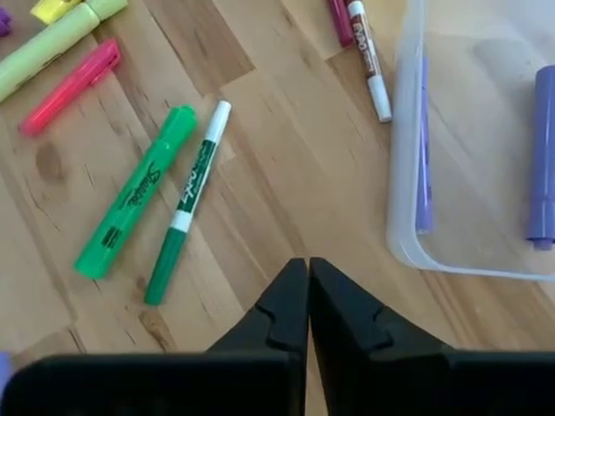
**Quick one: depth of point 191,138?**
~247 millimetres

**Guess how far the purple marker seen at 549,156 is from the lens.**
~228 millimetres

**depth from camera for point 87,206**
~237 millimetres

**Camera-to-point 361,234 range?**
~233 millimetres

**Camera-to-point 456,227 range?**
~234 millimetres

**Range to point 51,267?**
~228 millimetres

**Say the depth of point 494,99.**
~254 millimetres

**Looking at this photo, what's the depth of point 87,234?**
~233 millimetres

